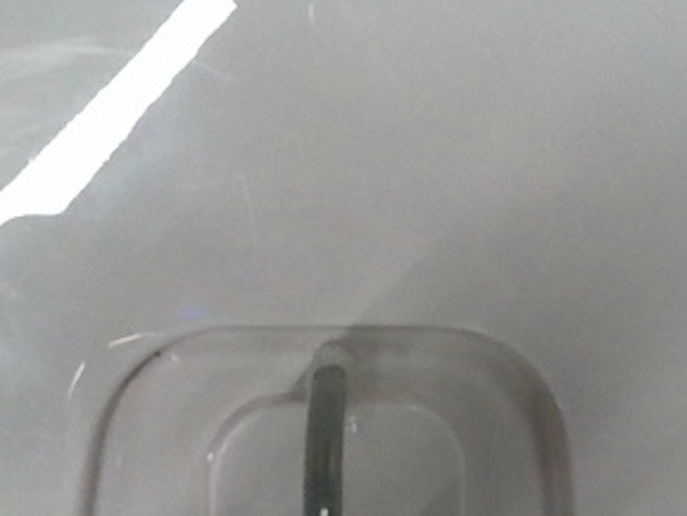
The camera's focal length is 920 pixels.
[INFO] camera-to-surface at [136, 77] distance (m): 0.18
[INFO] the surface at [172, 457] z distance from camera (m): 0.19
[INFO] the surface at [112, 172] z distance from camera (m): 0.18
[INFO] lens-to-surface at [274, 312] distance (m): 0.19
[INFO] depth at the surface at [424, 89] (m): 0.19
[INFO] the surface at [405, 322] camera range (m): 0.19
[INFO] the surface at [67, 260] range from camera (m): 0.18
